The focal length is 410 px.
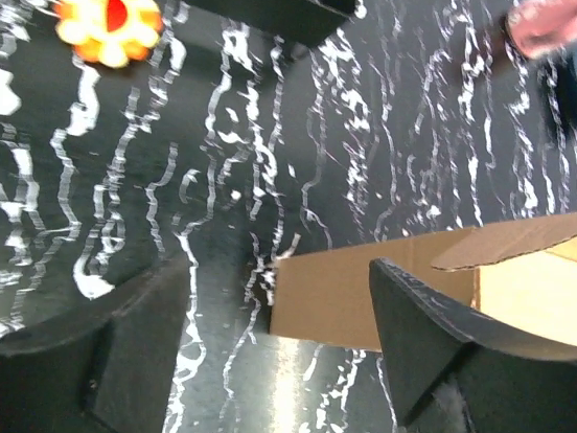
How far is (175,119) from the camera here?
309mm

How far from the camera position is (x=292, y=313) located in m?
0.299

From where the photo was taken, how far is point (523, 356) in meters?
0.062

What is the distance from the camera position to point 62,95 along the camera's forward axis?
10.64 inches

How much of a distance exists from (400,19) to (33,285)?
0.458 meters

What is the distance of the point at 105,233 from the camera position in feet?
0.886

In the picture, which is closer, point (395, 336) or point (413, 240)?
point (395, 336)

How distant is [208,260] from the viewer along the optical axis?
30.4 cm

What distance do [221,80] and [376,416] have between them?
0.319 meters

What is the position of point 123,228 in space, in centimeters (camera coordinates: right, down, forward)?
(-11.2, 0.8, 27.7)

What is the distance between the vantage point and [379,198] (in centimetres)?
40.6

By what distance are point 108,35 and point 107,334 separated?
259 millimetres

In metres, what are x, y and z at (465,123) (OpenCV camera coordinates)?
(0.222, -0.116, 0.506)

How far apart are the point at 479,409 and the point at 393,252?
0.158 meters

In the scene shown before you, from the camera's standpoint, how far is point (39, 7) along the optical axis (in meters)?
0.271

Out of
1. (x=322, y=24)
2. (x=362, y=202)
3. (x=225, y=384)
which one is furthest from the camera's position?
(x=362, y=202)

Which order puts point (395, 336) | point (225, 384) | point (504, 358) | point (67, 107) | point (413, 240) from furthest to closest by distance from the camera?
point (225, 384), point (67, 107), point (413, 240), point (395, 336), point (504, 358)

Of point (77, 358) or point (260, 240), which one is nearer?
point (77, 358)

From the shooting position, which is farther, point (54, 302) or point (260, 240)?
point (260, 240)

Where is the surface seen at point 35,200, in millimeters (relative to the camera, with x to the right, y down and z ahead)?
(-158, -10, 252)

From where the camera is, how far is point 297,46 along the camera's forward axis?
384 mm

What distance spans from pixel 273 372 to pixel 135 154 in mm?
193

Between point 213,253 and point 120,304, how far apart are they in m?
0.214
